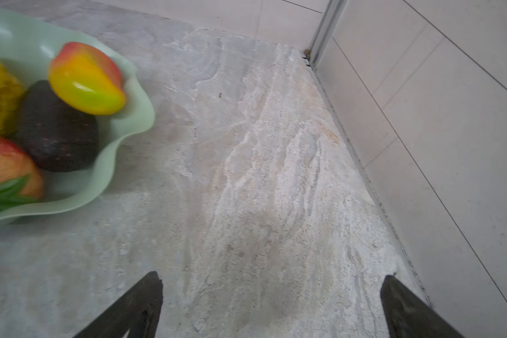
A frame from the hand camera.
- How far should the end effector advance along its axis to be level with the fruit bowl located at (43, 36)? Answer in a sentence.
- That'd be 17.7 cm.
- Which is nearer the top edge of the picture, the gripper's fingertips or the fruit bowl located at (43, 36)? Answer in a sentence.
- The fruit bowl located at (43, 36) is nearer the top of the picture than the gripper's fingertips.
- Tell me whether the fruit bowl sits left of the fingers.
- Yes
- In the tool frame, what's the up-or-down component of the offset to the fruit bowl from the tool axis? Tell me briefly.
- Approximately 10.7 cm up.
